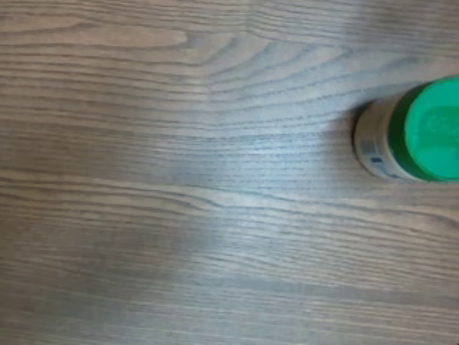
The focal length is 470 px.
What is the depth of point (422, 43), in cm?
37.2
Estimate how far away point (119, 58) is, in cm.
37.2
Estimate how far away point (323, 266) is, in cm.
38.5
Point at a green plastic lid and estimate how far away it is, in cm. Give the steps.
Location: (448, 125)
Edge pixels: (447, 78), (447, 180)
Size in pixels = 180 − 78 = 102 px
Real size ≈ 6.4 cm
Depth = focal length × real size ÷ size in pixels = 470 × 6.4 ÷ 102 = 29.5 cm
